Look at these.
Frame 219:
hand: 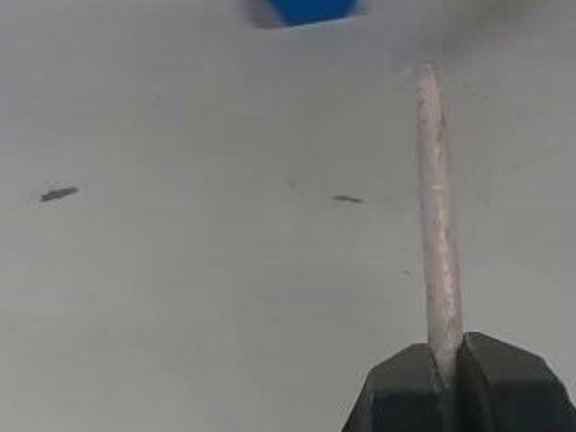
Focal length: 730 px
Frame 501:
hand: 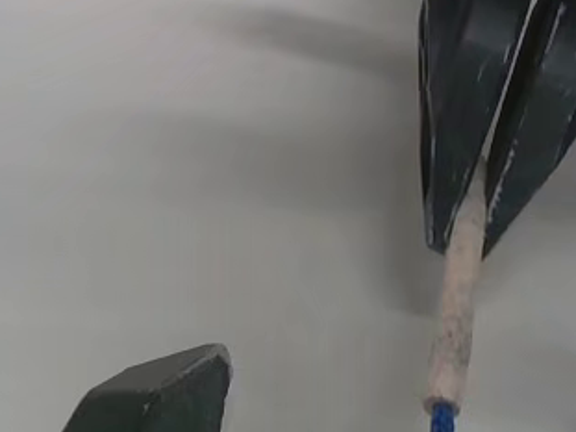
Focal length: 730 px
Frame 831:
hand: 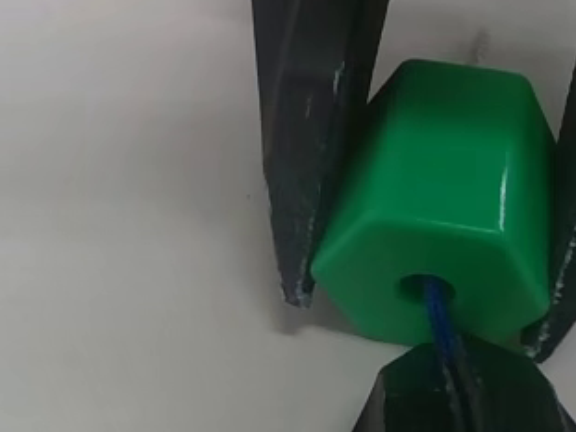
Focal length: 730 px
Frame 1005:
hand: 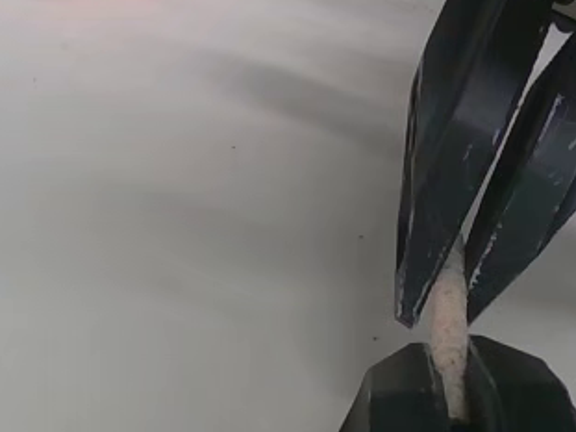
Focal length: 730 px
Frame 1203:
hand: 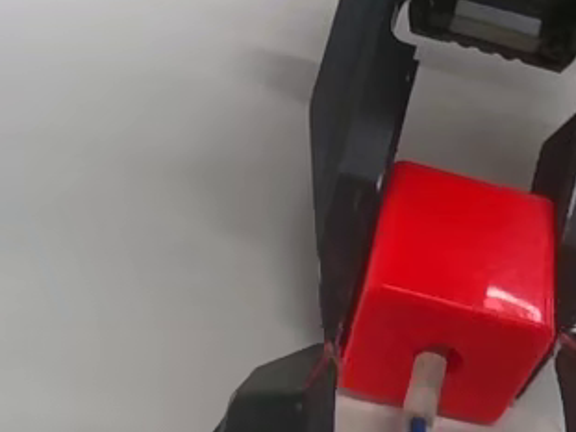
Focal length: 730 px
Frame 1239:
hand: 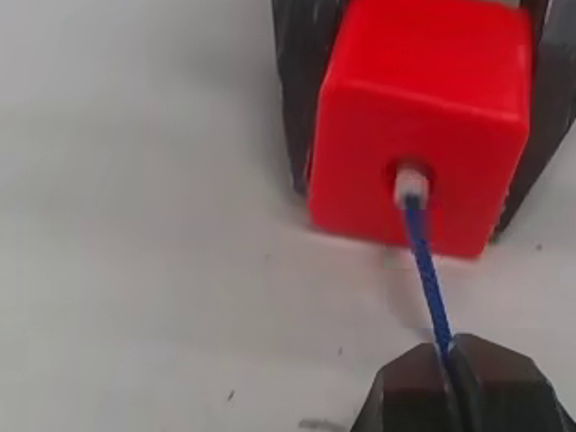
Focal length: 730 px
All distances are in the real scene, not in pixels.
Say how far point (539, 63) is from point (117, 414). around 3.1 inches
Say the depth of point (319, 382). around 3.9 inches
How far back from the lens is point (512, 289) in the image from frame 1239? around 4.4 inches
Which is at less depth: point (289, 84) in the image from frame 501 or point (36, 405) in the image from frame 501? point (36, 405) in the image from frame 501
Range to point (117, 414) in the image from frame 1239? around 3.8 inches
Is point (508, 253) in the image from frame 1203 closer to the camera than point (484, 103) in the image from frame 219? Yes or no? yes
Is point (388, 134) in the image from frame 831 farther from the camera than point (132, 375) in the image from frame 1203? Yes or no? no
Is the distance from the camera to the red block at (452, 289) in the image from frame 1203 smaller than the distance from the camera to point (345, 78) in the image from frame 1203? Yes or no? yes
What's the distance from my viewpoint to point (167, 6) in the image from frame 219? around 7.9 inches
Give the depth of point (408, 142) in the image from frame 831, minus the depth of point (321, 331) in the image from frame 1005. -1.2 inches
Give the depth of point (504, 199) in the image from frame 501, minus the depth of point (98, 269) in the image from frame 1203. -0.9 inches
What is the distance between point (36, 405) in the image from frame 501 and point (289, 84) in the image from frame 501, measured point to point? around 3.7 inches
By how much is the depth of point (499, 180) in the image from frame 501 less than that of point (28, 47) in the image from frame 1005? 2.4 inches
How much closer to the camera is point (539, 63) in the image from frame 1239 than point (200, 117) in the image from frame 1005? 2.2 inches
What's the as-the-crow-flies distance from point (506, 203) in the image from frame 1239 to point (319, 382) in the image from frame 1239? around 1.7 inches
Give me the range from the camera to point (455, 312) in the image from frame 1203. around 4.0 inches
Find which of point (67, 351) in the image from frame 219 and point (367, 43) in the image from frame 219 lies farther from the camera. point (367, 43) in the image from frame 219
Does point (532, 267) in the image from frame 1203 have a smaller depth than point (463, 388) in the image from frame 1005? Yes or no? no
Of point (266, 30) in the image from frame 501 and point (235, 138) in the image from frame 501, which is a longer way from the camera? point (266, 30) in the image from frame 501
